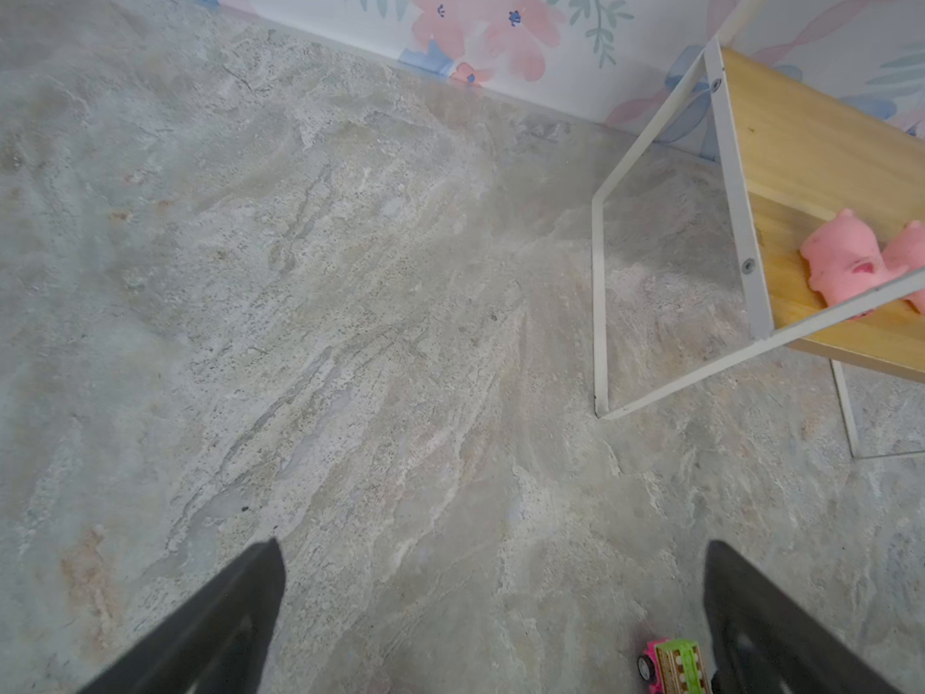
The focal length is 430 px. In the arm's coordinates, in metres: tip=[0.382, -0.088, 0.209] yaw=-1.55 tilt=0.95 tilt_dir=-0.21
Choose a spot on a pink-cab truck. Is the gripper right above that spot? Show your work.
Pink-cab truck: at (669, 665)
Spot straight below the gripper: (385, 548)
Offset right in the image ≈ 0.174 m
Offset up in the image ≈ -0.062 m
Image right, in the arm's axes = (cos(yaw), sin(yaw)) = (cos(-1.55), sin(-1.55)) = (0.021, -1.000)
Image up, in the arm's axes = (-sin(yaw), cos(yaw)) = (1.000, 0.021)
Move = offset right * image right + offset up * image up = 0.174 * (0.021, -1.000) + (-0.062) * (1.000, 0.021) = (-0.058, -0.175) m
Target = tip + move = (0.382, -0.088) + (-0.058, -0.175) = (0.324, -0.263) m
Length of the move = sqrt((-0.058)^2 + (-0.175)^2) = 0.184 m
Lined up (within 0.02 m)? 0.184 >= 0.02, so no
